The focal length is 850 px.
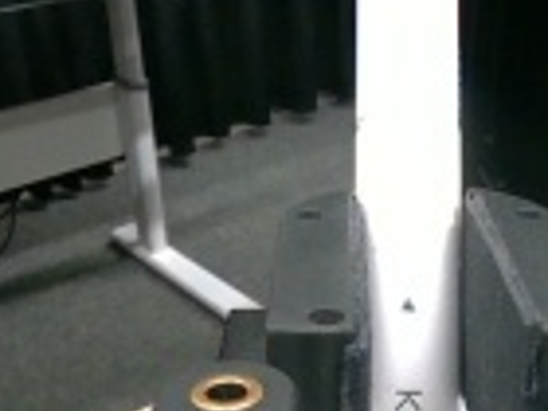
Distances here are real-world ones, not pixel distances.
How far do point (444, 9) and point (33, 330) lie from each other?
5.482 ft

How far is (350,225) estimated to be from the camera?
0.098m

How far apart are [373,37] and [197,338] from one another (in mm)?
1556

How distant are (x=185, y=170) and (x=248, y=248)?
1.695ft

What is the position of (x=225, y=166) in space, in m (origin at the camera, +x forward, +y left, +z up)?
(2.381, 0.128, 0.102)

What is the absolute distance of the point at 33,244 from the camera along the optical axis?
2024mm

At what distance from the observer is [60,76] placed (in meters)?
2.005

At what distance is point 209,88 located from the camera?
237.3 cm

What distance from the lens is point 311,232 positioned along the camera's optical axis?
0.321 ft

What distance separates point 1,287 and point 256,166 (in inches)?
31.26

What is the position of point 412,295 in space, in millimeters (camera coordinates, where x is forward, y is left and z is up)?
(95, -16, -10)

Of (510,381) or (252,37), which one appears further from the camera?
(252,37)

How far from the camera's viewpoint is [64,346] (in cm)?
162.2

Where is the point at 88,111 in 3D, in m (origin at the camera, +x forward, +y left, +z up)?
(1.732, 0.358, 0.178)

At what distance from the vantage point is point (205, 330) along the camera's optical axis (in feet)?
5.387

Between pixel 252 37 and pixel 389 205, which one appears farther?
pixel 252 37

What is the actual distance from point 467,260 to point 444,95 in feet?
0.062

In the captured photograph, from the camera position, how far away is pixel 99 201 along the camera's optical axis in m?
2.243

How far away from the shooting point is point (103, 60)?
2.047 m

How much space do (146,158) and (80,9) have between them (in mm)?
440
